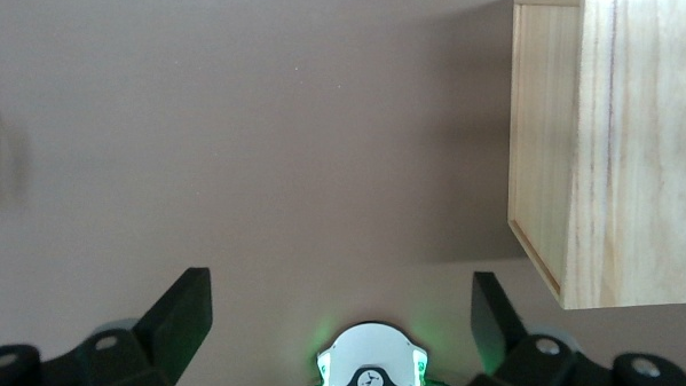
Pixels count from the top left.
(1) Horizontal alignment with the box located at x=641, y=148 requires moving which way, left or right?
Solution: right
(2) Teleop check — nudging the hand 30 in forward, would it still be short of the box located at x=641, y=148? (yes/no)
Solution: no
